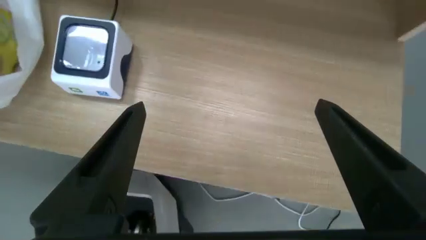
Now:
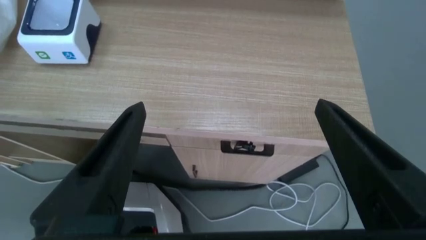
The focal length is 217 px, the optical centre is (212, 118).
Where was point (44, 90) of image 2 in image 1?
[78, 125]
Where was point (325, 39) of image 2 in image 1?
[372, 91]
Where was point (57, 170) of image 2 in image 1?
hidden
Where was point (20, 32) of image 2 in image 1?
[53, 69]
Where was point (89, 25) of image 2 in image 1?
[123, 58]
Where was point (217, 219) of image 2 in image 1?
[222, 199]
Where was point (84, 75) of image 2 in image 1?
[117, 112]
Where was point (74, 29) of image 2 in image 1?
[110, 71]
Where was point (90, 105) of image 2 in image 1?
hidden
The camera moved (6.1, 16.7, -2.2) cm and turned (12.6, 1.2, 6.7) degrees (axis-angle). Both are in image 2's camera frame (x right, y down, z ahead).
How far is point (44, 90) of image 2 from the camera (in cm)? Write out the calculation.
Match in image 1: (78, 125)
Lens distortion: small
With the camera's turn undone = (78, 125) rotated by (-12.6, -1.2, -6.7) degrees = (71, 191)
Parallax in y = 191 - 90 = 101 px
Pixels from centre = 191 - 118 = 73 px
Depth = (focal length × move down - pixels from centre × move ahead) / parallax = (217 × 16.7 - 73 × (-2.2)) / 101 = (3623.9 - (-160.6)) / 101 = 3784.5 / 101 = 37.5 cm
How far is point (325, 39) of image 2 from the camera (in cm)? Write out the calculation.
Match in image 1: (372, 91)
Lens distortion: small
With the camera's turn undone = (372, 91) rotated by (-12.6, -1.2, -6.7) degrees = (362, 121)
Parallax in y = 121 - 39 = 82 px
Pixels from centre = 121 - 118 = 3 px
Depth = (focal length × move down - pixels from centre × move ahead) / parallax = (217 × 16.7 - 3 × (-2.2)) / 82 = (3623.9 - (-6.6)) / 82 = 3630.5 / 82 = 44.3 cm
